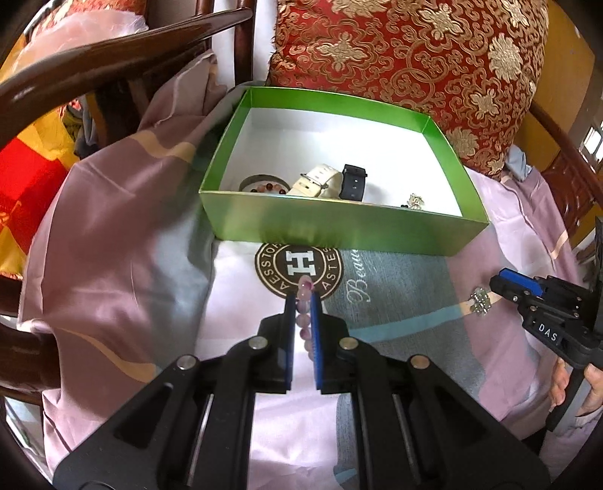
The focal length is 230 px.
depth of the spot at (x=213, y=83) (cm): 20.8
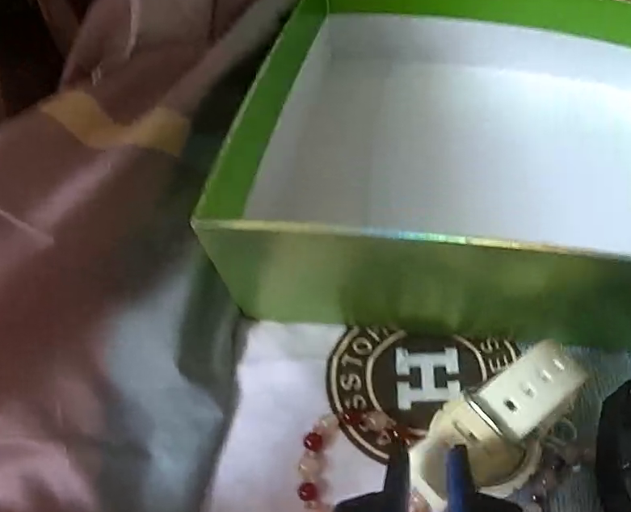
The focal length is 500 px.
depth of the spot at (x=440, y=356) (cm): 20.2
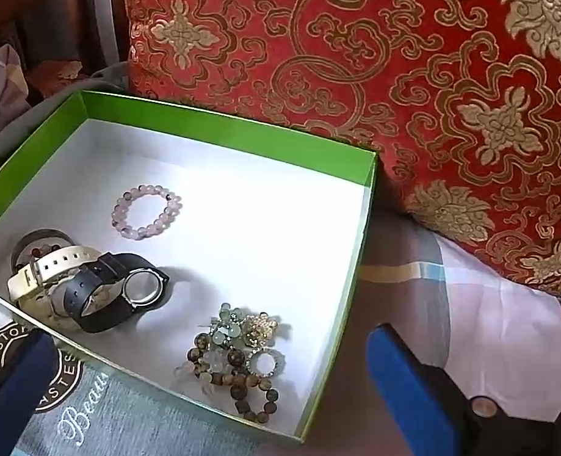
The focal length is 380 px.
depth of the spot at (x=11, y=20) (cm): 23.1
